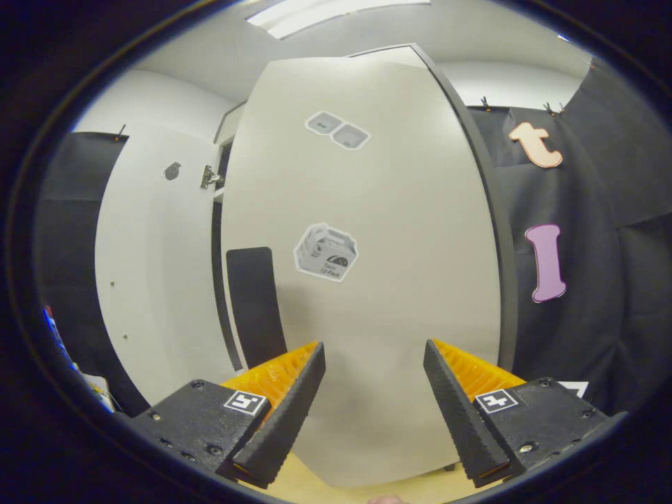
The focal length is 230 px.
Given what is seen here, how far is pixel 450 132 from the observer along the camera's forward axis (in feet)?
0.643

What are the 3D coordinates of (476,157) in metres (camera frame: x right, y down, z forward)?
(0.145, -0.117, 0.184)

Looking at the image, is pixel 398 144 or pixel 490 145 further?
pixel 490 145

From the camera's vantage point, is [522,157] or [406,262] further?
[522,157]

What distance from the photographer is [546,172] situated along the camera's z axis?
1.587 ft

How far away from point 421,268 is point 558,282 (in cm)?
69.1

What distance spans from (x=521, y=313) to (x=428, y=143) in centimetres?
68.9

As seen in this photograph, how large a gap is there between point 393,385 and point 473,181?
0.261 metres

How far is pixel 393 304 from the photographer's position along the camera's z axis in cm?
20.2

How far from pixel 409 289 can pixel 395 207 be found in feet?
0.297

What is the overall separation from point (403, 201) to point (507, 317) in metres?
0.171

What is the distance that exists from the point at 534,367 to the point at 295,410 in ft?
2.954

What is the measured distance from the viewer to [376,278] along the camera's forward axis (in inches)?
8.19

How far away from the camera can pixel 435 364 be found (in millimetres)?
112

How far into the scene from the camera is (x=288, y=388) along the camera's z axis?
3.60 inches

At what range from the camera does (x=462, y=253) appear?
0.186 meters

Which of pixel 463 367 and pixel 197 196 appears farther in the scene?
pixel 197 196

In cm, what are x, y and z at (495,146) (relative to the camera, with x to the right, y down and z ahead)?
(59.7, -48.1, 60.9)

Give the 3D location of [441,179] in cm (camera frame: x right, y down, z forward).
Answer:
(10.3, -8.5, 19.6)

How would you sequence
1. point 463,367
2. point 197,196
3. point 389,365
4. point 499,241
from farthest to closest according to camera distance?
point 197,196, point 389,365, point 499,241, point 463,367

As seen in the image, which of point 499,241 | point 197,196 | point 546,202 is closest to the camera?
point 499,241

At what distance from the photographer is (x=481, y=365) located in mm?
90

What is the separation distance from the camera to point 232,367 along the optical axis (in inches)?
15.06
